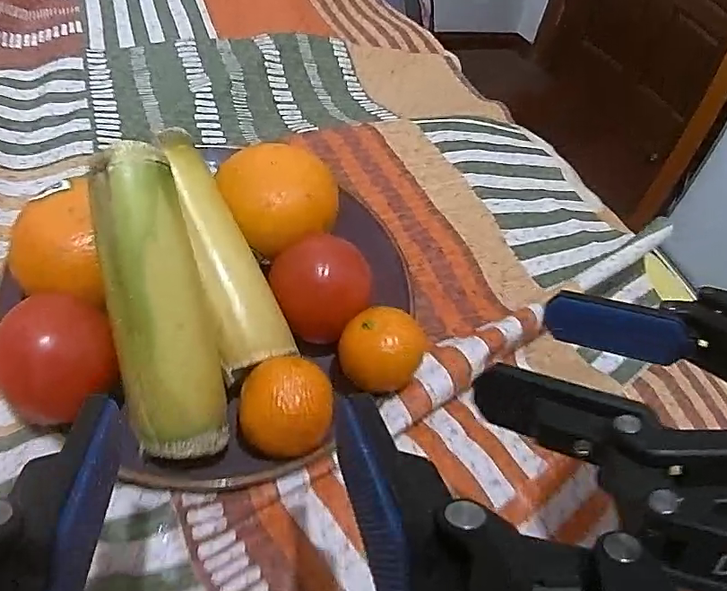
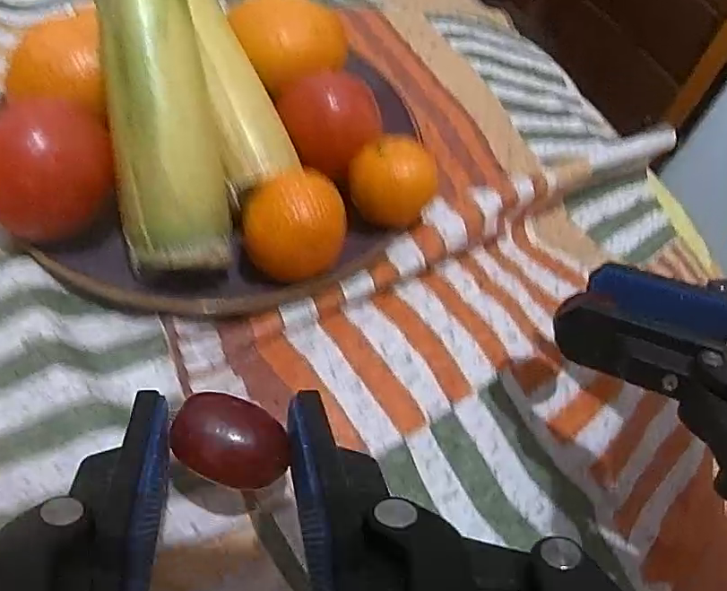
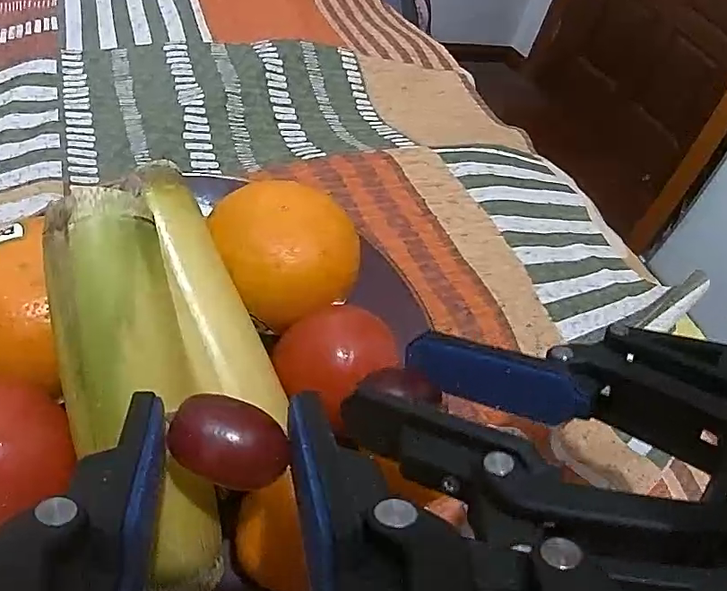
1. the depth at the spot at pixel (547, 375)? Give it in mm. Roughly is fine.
About 150 mm
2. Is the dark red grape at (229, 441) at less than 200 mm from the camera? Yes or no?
Yes
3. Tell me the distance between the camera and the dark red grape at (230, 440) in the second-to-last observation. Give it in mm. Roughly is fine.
About 112 mm
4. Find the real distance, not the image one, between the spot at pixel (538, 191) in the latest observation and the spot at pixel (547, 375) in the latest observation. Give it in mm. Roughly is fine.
About 250 mm
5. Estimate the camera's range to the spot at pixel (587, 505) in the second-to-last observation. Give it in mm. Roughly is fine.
About 178 mm
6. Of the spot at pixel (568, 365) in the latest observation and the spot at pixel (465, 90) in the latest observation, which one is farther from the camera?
The spot at pixel (465, 90) in the latest observation
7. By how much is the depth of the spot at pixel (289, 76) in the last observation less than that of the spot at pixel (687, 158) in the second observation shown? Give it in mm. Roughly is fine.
794 mm
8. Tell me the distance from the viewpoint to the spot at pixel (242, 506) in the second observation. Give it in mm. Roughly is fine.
About 148 mm
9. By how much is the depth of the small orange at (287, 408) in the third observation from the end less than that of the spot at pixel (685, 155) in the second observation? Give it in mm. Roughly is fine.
966 mm
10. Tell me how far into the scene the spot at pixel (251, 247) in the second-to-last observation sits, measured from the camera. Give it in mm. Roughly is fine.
About 177 mm
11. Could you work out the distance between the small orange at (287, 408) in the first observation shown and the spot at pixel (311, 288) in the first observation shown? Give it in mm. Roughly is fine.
About 57 mm
